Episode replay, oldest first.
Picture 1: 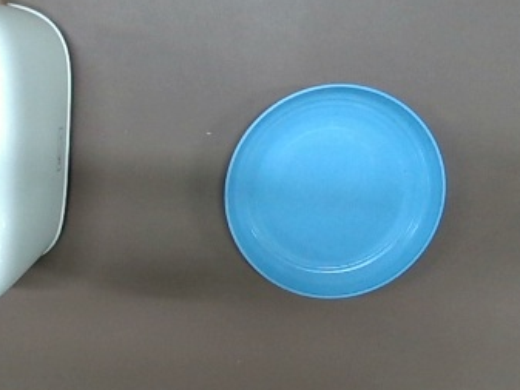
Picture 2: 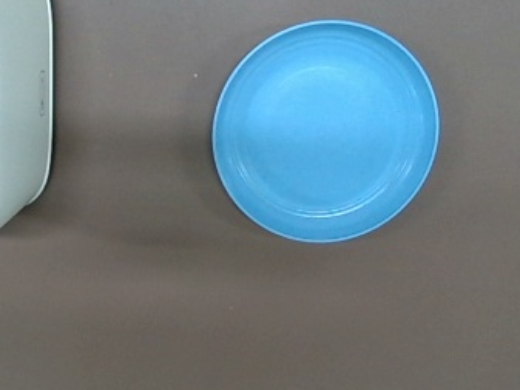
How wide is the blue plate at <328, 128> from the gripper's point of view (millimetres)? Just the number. 199
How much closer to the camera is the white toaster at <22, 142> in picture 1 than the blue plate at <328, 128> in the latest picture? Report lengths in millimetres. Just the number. 126
